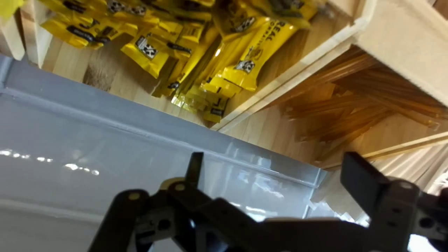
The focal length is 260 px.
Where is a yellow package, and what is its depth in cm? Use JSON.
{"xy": [140, 49], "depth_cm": 18.0}
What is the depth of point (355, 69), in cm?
20.8
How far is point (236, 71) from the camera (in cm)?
18.8
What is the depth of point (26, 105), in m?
0.242
